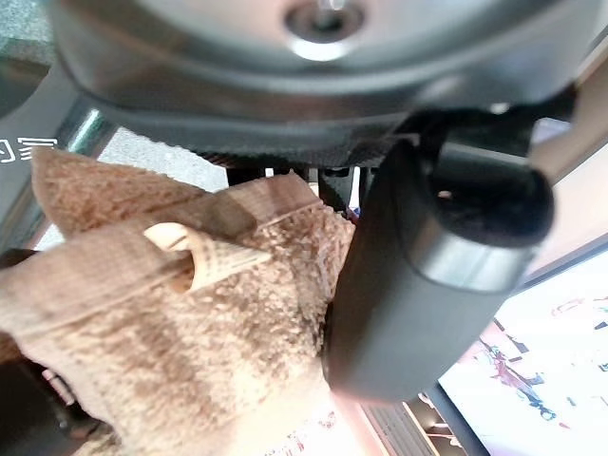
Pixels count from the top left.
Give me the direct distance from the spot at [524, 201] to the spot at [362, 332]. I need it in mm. 45 mm.
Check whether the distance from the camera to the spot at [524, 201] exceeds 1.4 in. Yes.
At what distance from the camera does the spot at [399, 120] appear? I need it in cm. 5.8 cm.
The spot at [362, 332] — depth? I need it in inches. 2.9 in.
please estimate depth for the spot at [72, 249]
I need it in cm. 7.7 cm.
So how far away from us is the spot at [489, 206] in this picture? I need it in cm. 5.4 cm.
